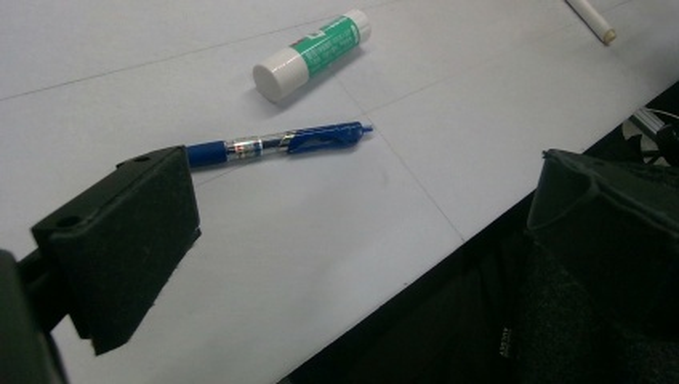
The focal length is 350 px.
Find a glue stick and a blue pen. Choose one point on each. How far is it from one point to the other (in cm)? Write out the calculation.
Glue stick: at (281, 74), depth: about 21.1 cm
Blue pen: at (335, 136), depth: about 21.7 cm
Difference across the image: about 4.9 cm
Depth difference = 21.7 - 21.1 = 0.6 cm
Distance = sqrt(difference across the image^2 + depth difference^2) = sqrt(4.9^2 + 0.6^2) = 4.9 cm
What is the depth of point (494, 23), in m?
0.332
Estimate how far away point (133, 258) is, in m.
0.066
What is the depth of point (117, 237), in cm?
6.1
